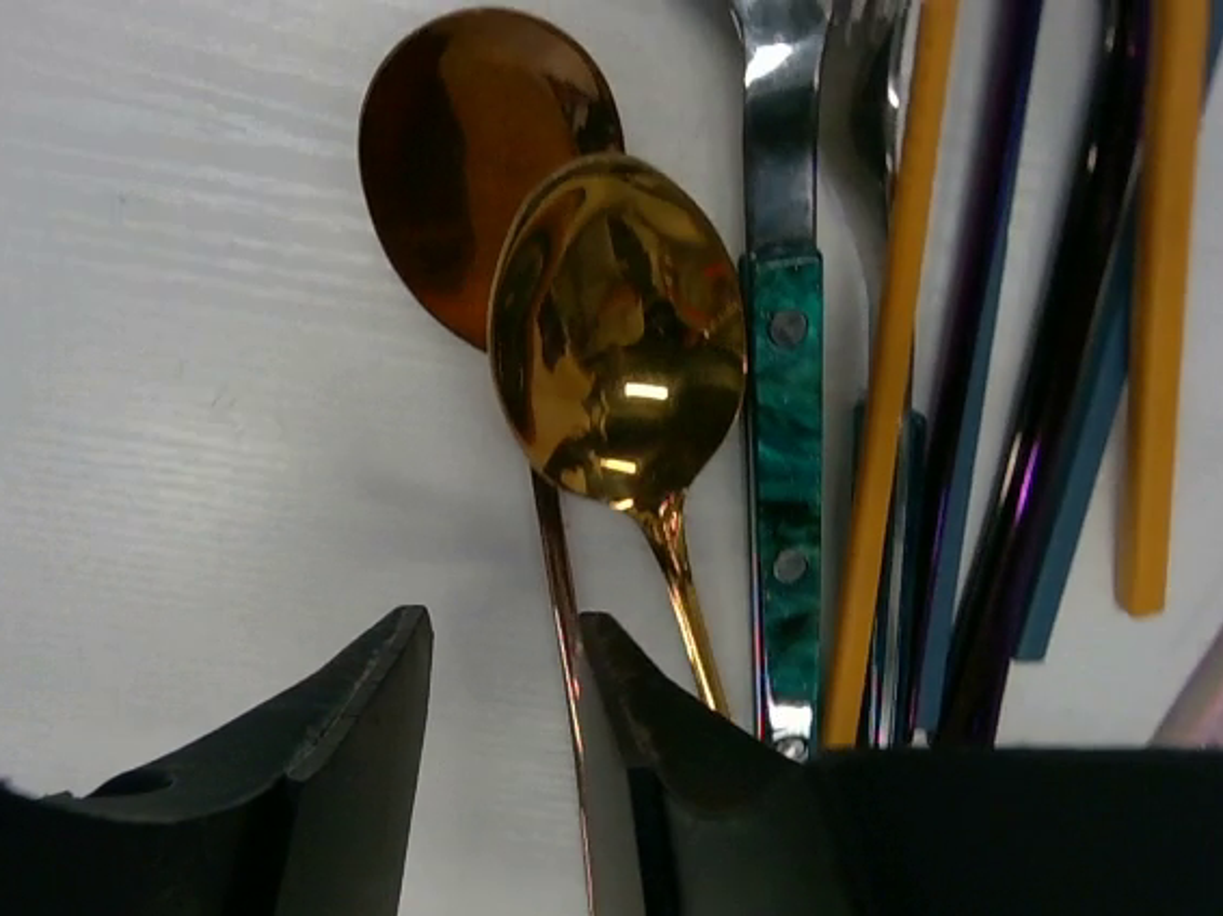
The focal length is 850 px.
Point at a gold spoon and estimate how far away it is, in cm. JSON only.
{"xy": [614, 322], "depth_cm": 11.7}
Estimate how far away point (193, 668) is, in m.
0.174
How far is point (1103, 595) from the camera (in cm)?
17.3
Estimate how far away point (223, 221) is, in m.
0.137
